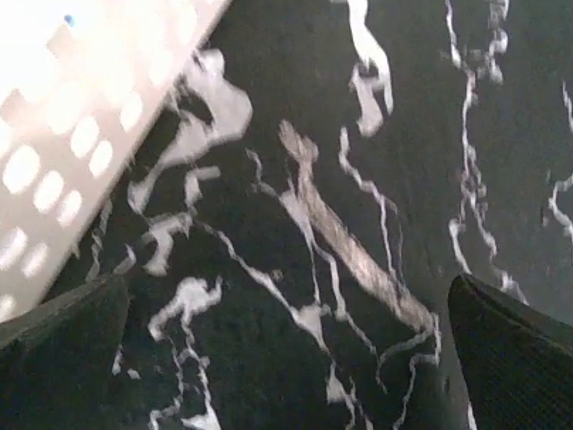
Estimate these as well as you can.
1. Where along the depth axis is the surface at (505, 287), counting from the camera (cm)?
16.3 cm.
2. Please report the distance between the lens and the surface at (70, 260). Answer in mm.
160 mm.
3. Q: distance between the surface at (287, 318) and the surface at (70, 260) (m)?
0.064 m.
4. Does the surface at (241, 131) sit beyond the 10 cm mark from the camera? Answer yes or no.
Yes.
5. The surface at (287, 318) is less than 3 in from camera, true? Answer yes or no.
No.
